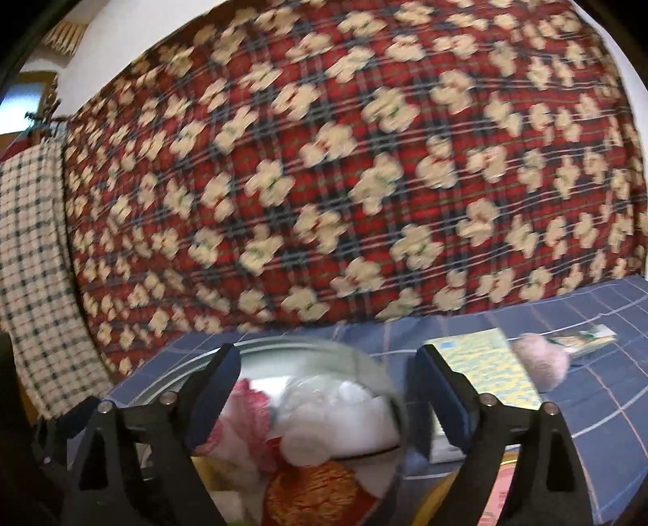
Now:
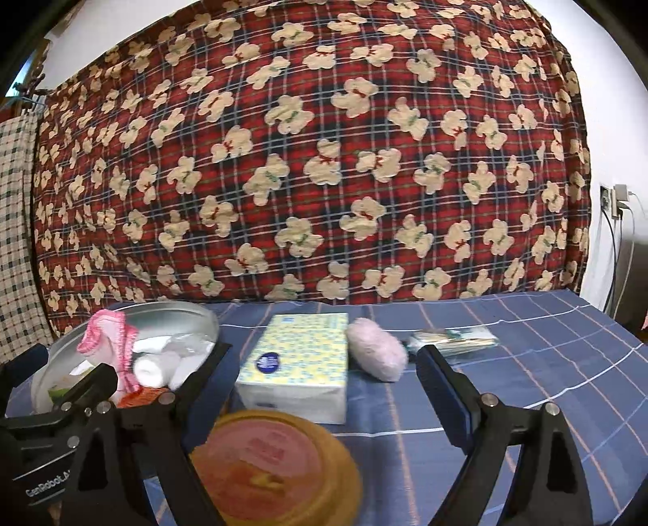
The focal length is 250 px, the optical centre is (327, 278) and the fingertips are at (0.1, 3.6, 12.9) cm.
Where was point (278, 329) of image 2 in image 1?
[447, 359]
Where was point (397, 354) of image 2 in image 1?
[565, 365]
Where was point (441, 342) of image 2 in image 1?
[580, 344]
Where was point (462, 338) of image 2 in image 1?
[594, 337]
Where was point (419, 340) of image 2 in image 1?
[564, 345]
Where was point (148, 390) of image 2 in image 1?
[312, 472]
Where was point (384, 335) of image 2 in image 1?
[555, 348]
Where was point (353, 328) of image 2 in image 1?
[526, 346]
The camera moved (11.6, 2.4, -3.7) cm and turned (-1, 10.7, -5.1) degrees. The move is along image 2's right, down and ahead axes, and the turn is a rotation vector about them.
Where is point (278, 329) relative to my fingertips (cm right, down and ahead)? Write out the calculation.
In image 1: (447, 359)
Lens distortion: too large to triangulate
Depth by eye ≈ 26.0 cm
Right of the camera = (x - centre x) · depth / focal length = (278 - 327) · 26.0 / 250 = -5.1 cm
Down from the camera = (y - centre y) · depth / focal length = (329 - 278) · 26.0 / 250 = 5.3 cm
From the fingertips = (right, down, depth) - fingertips = (-5.1, 5.3, 26.0) - (0.1, 3.6, 12.9) = (-5.2, 1.7, 13.1) cm
Between the fingers? no
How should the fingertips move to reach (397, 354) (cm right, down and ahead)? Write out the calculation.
In image 1: (565, 365)
Lens distortion: too large to triangulate
Depth by eye ≈ 20.9 cm
Right of the camera ≈ 6.2 cm
Down from the camera ≈ 6.7 cm
From the fingertips = (right, down, depth) - fingertips = (6.2, 6.7, 20.9) - (0.1, 3.6, 12.9) = (6.1, 3.1, 8.0) cm
Between the fingers? no
